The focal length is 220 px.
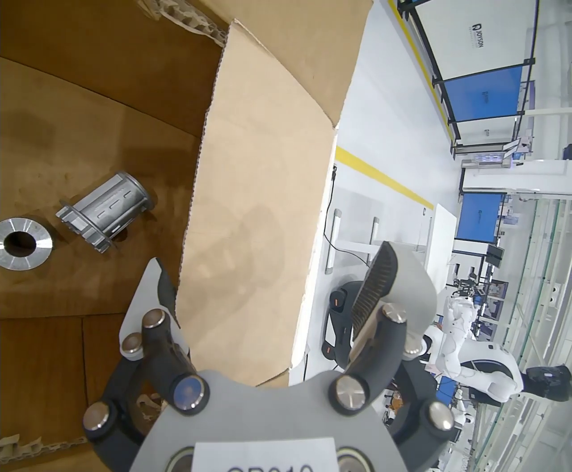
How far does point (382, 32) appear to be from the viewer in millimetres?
1657

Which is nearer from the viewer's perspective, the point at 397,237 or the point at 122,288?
the point at 122,288

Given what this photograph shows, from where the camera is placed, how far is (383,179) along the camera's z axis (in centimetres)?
194.6

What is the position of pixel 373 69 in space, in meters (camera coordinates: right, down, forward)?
(0.791, -1.425, 1.620)

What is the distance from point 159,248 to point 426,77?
12.037 ft

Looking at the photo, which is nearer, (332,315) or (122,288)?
(122,288)

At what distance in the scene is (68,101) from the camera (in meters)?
0.18

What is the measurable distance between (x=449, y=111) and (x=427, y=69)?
107.1 centimetres

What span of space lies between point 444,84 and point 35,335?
412.9 cm

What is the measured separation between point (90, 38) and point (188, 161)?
14.7 cm

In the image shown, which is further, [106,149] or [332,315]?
[332,315]

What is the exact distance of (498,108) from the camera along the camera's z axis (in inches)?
107.18

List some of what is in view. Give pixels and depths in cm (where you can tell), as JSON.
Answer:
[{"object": "metal sleeve", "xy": [107, 210], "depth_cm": 18.8}, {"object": "silver ring", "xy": [24, 243]}]

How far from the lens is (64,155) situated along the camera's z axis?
190mm

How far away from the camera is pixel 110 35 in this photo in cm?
12.2

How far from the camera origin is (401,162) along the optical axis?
2187mm

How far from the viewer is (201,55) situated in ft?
0.44

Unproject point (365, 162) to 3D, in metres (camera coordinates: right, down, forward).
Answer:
(0.717, -0.659, 1.693)
